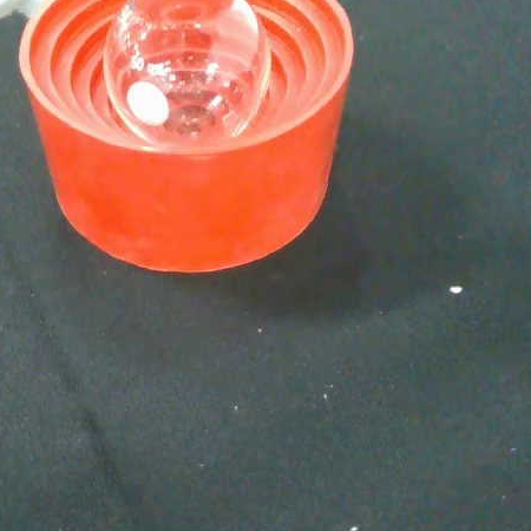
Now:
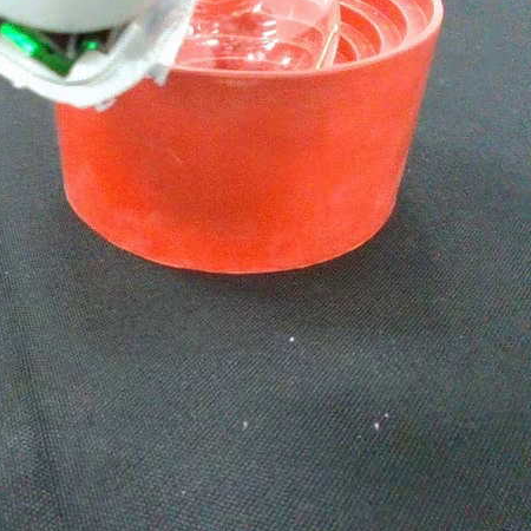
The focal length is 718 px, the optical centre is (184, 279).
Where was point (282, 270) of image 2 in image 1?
[245, 265]
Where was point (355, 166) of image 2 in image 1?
[294, 187]
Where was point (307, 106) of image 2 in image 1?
[255, 163]
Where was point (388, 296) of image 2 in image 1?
[326, 279]
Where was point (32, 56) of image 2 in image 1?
moved
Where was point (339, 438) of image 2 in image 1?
[300, 405]
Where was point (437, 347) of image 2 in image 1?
[363, 320]
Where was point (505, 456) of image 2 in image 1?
[411, 403]
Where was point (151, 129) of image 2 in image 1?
[136, 187]
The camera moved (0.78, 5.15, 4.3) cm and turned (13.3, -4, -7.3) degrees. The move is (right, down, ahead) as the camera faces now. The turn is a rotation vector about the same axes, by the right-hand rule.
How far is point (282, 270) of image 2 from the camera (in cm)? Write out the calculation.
Match in image 1: (245, 265)
Lens distortion: small
Corrected for the turn = (245, 265) rotated by (-13.3, 4, 7.3) degrees = (289, 446)
Disparity in y = 446 - 270 = 176 px
Pixels from centre = 446 - 279 = 167 px
Depth = (focal length · move down - pixels from centre · move ahead) / disparity = (718 · 5.15 - 167 · 4.3) / 176 = (3697.7 - 718.1) / 176 = 2979.6 / 176 = 16.9 cm
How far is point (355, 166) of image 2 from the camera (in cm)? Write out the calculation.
Match in image 1: (294, 187)
Lens distortion: small
Corrected for the turn = (294, 187) rotated by (-13.3, 4, 7.3) degrees = (346, 372)
Disparity in y = 372 - 166 = 206 px
Pixels from centre = 372 - 279 = 93 px
Depth = (focal length · move down - pixels from centre · move ahead) / disparity = (718 · 5.15 - 93 · 4.3) / 206 = (3697.7 - 399.9) / 206 = 3297.8 / 206 = 16.0 cm
